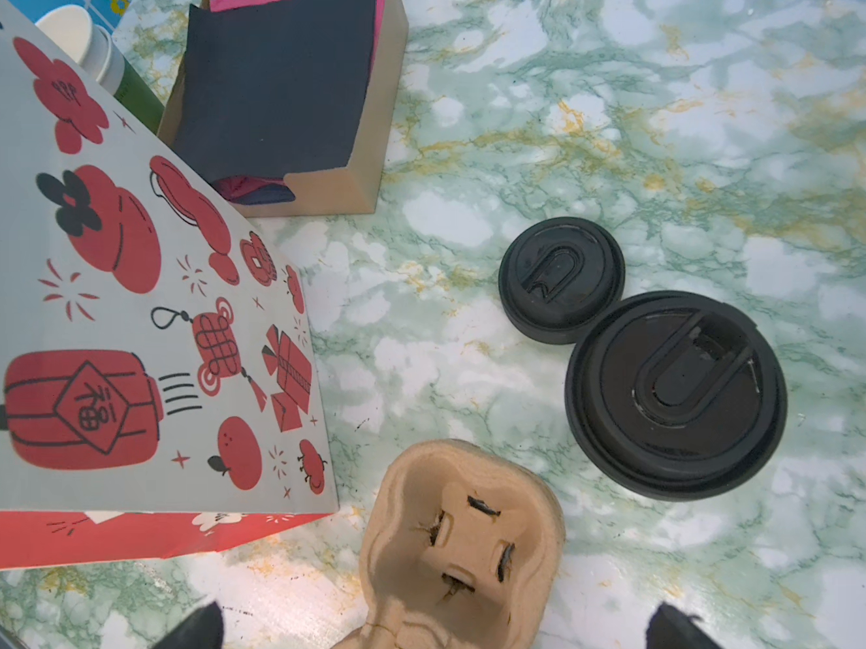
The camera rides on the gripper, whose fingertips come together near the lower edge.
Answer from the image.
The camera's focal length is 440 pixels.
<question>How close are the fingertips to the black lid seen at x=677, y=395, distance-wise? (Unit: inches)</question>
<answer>5.7 inches.</answer>
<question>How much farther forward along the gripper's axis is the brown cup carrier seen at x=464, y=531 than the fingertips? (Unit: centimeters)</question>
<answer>14.5 centimeters.</answer>
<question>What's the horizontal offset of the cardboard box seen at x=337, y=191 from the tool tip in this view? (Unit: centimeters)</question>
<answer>7.4 centimeters left.</answer>
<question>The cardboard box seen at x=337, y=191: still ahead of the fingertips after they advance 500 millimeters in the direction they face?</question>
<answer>No.</answer>
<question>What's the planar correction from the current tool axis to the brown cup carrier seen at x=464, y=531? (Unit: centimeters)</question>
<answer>2.6 centimeters right; 11.3 centimeters down.</answer>
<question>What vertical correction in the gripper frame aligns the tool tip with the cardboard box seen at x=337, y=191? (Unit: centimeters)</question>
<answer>5.8 centimeters up.</answer>
